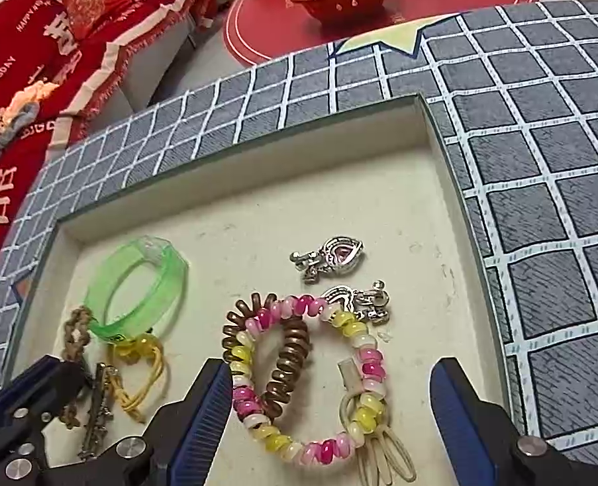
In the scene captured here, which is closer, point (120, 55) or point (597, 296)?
point (597, 296)

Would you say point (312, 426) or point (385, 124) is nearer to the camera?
point (312, 426)

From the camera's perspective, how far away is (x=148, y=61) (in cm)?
149.8

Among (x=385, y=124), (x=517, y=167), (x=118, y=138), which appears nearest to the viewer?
(x=517, y=167)

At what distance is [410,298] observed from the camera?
0.18 meters

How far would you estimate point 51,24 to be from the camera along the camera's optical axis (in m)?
1.62

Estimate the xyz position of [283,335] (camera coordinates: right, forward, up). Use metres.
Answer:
(-0.008, 0.184, -0.042)

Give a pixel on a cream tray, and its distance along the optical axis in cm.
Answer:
(407, 157), 22.5 cm

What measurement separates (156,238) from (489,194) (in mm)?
197

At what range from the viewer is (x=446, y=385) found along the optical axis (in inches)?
4.01

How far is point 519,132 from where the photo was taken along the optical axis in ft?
0.68

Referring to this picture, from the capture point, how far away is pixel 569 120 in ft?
0.65

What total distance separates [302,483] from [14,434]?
0.13m

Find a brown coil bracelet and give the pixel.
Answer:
[288,363]

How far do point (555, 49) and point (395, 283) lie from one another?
226 millimetres

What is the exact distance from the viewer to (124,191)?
0.887 feet

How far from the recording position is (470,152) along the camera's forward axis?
0.21 meters

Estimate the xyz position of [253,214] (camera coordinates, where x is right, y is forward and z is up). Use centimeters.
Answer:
(-2.7, 24.6, 1.7)

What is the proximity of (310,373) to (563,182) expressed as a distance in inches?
6.27
